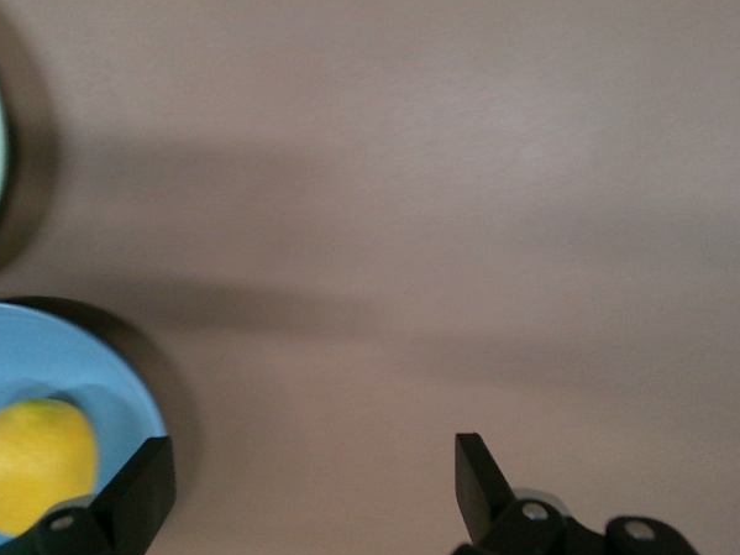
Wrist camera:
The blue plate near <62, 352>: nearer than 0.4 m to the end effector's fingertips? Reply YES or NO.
YES
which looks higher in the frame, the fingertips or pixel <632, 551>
the fingertips
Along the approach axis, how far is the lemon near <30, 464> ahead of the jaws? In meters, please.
approximately 0.099 m
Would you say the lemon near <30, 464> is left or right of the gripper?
left
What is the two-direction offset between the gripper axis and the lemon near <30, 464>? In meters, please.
0.168 m left, 0.064 m down
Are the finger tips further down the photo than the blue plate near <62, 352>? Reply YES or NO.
YES
